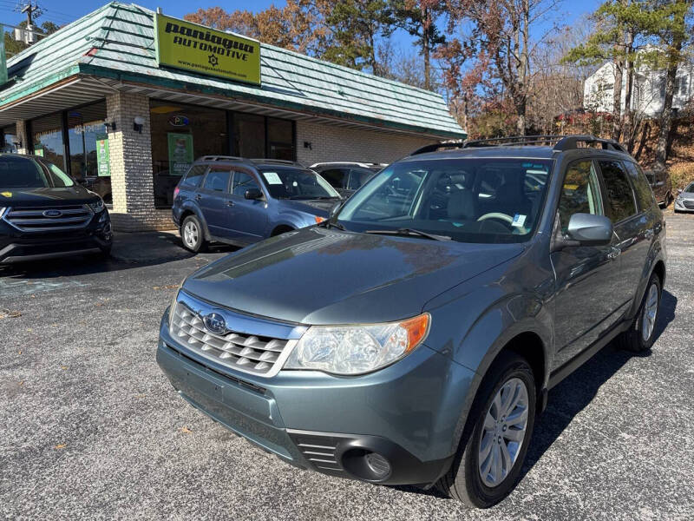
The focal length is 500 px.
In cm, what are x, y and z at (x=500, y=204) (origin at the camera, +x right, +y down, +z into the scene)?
(93, -34, 301)

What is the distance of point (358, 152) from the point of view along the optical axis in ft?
59.4

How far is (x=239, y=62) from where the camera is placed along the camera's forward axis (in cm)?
1300

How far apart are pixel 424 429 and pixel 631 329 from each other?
301cm

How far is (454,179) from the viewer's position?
3.33 metres

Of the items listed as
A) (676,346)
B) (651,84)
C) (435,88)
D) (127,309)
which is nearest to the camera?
(676,346)

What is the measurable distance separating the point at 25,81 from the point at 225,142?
17.6ft

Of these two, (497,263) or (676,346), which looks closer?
(497,263)

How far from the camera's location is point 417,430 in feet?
6.20

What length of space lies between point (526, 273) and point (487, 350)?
1.87 feet

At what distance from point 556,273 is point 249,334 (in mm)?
1639

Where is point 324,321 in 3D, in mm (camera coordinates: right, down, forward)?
(-88, 244, 1978)

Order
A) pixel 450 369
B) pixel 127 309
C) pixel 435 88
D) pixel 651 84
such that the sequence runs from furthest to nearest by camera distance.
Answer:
1. pixel 435 88
2. pixel 651 84
3. pixel 127 309
4. pixel 450 369

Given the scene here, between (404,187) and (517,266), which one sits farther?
(404,187)

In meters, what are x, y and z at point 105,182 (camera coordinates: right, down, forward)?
(-6.11, -1.97, 12.57)

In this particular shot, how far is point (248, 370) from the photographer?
81.6 inches

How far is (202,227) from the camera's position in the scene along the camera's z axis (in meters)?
9.23

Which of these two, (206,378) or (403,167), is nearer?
(206,378)

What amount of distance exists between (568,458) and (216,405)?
1906 mm

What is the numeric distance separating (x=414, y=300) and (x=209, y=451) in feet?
5.06

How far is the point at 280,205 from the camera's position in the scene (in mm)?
7891

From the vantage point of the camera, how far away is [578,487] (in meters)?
2.46

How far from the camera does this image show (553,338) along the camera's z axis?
8.54ft
